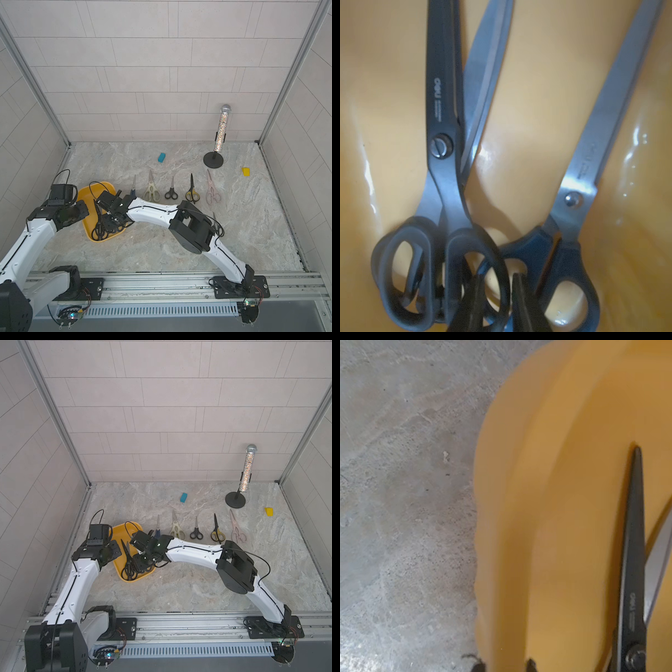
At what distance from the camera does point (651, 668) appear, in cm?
18.0

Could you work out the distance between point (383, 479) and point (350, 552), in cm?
3.5

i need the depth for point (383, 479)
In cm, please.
17.1

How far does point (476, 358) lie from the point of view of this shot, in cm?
17.2

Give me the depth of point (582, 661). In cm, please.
16.7

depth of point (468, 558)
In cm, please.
17.9

